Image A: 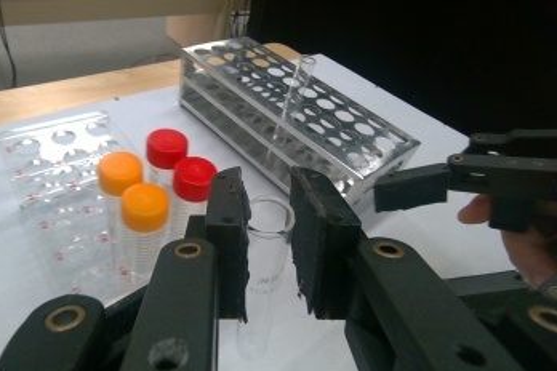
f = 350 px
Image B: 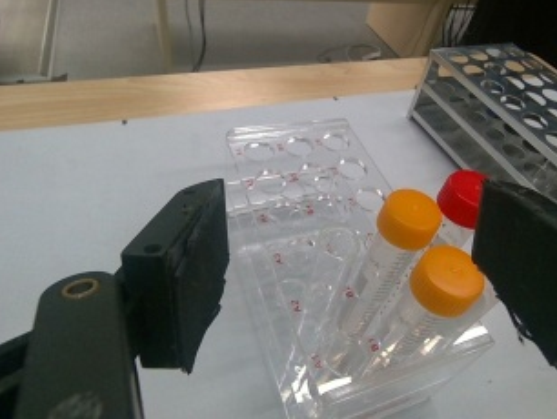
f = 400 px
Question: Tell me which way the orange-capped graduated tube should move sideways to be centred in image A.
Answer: right

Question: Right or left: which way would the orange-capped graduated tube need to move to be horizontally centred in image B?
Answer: left

